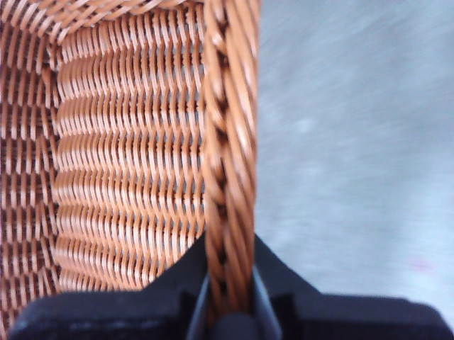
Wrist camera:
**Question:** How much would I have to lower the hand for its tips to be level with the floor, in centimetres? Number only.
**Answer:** 12.0

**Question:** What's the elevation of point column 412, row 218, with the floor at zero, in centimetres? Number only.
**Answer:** 0.0

